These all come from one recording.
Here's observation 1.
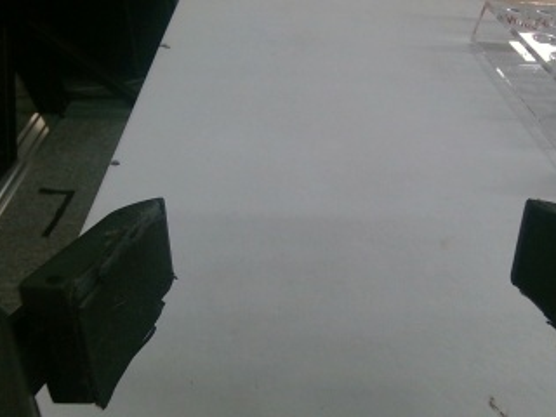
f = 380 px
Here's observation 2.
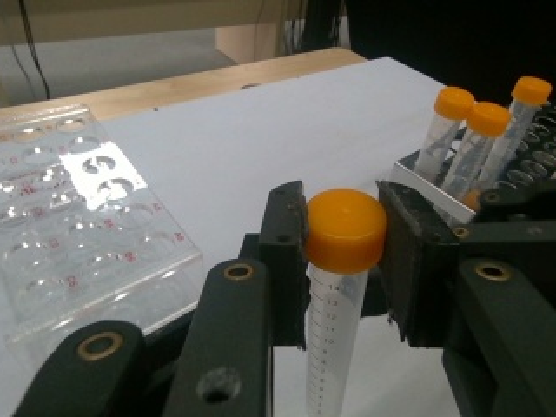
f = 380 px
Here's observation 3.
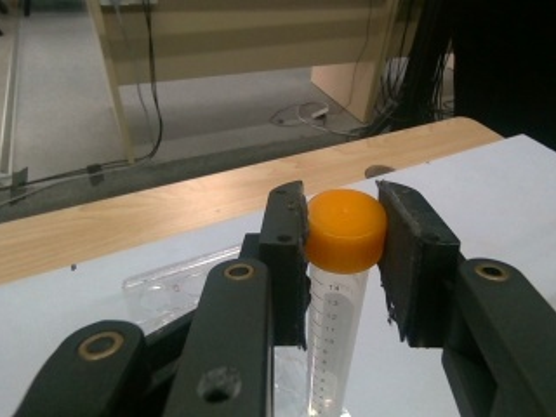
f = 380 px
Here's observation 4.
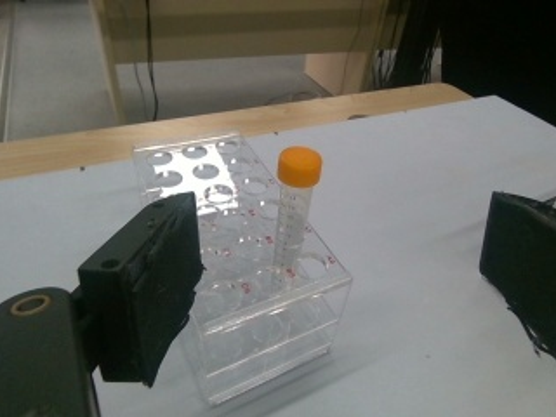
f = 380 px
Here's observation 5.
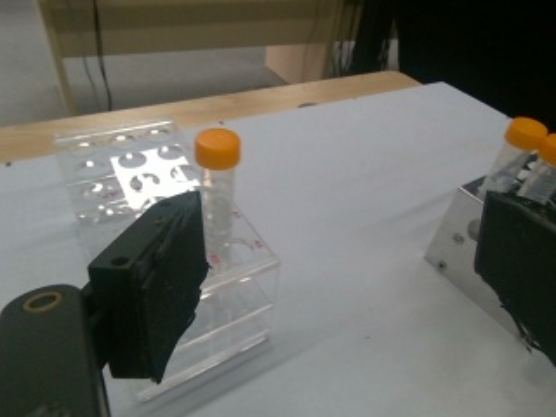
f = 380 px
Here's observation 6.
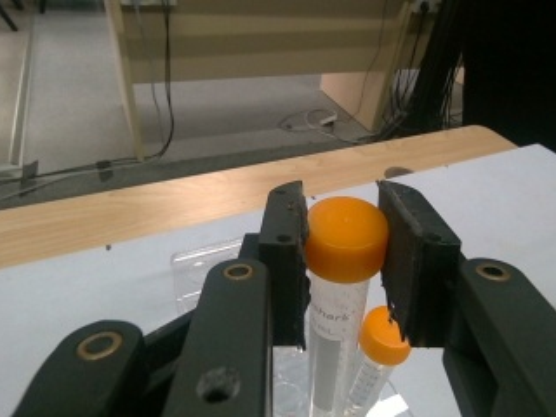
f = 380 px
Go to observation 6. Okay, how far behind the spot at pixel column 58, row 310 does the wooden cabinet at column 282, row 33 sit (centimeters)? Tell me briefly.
116.8 centimetres, approximately.
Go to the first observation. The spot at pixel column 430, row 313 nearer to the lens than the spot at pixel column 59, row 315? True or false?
false
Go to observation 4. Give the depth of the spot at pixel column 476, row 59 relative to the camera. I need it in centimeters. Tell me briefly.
About 126.1 centimetres.
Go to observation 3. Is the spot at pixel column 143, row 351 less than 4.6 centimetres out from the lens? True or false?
false
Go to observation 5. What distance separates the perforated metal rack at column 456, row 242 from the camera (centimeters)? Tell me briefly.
It's 26.8 centimetres away.
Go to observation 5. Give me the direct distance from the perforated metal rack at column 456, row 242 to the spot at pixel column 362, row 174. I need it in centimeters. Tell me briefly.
Close to 13.4 centimetres.
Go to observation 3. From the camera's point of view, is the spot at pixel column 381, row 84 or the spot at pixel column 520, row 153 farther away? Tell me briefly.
I'd go with the spot at pixel column 381, row 84.
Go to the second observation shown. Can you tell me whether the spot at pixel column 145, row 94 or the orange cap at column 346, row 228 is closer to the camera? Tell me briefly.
The orange cap at column 346, row 228, it seems.
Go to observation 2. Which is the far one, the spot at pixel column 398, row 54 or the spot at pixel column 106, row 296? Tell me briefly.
The spot at pixel column 398, row 54 is further away.
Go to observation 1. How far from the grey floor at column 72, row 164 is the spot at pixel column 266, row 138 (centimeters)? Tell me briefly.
Just about 104.0 centimetres.
